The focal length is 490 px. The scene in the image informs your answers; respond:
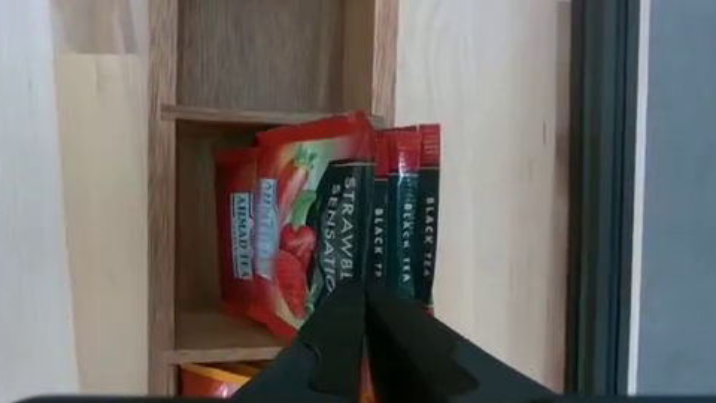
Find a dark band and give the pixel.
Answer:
[355, 245]

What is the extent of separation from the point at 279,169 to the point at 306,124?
0.02 meters

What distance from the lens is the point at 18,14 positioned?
6.66 inches

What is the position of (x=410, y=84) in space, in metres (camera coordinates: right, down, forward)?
(0.023, -0.052, 0.218)

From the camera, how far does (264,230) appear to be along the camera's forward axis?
0.16m

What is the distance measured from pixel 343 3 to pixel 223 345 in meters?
0.14

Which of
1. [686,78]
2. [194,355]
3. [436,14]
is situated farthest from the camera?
[686,78]

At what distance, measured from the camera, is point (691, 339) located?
1438 mm

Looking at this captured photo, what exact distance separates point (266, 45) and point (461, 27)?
0.294 feet

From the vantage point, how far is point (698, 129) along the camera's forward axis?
4.576 feet

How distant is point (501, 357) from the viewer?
0.795 feet

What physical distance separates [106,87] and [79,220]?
0.173ft

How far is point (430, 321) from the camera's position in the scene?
83 millimetres

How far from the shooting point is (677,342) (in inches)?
56.03

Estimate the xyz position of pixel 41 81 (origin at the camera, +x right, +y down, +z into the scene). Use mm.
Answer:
(-119, -45, 173)

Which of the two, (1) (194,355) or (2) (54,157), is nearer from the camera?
(1) (194,355)

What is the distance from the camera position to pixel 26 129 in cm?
17.2

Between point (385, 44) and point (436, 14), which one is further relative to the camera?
point (436, 14)
